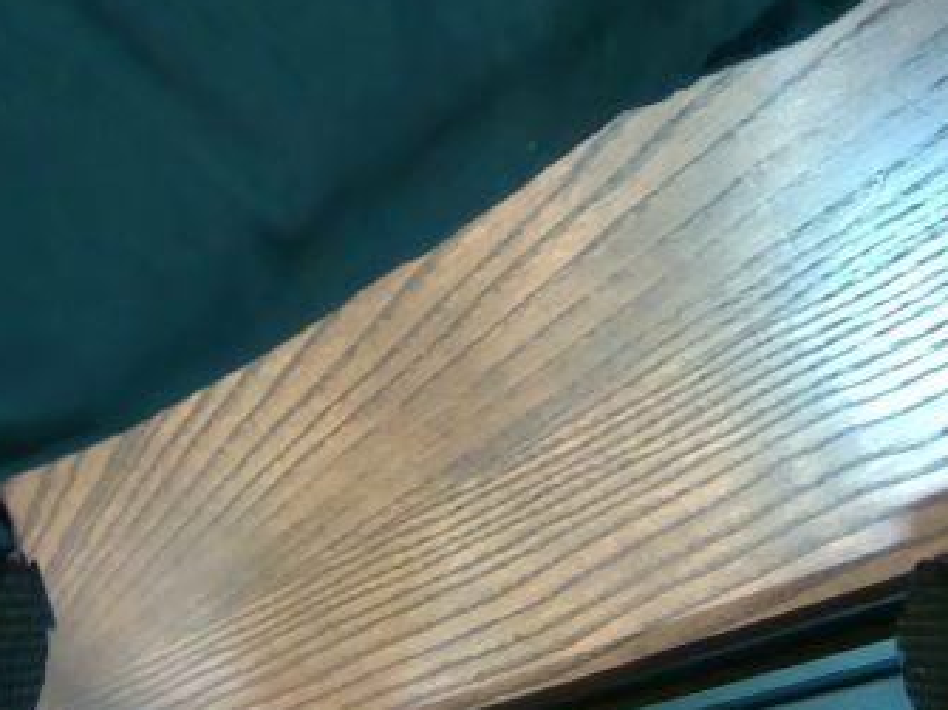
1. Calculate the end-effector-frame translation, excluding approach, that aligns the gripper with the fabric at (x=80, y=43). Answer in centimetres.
Slide 10.8 centimetres left and 2.2 centimetres up.
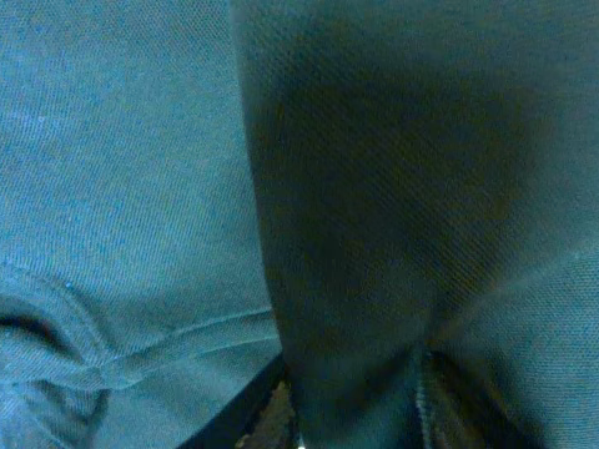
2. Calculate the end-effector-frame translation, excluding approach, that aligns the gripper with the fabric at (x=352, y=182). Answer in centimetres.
Slide 0.2 centimetres left and 4.1 centimetres up.
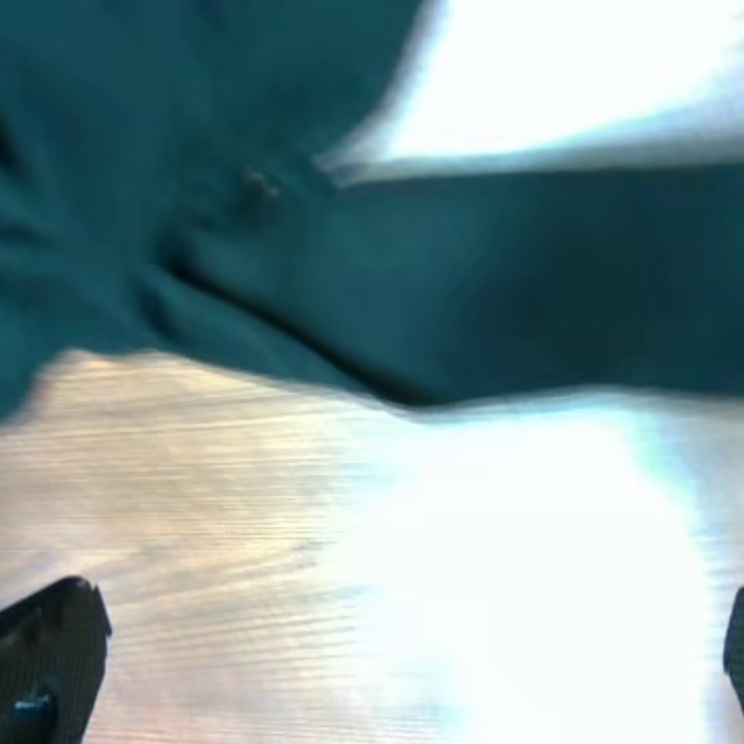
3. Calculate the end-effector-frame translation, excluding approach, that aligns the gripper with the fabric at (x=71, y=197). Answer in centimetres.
Slide 16.6 centimetres left and 1.4 centimetres up.
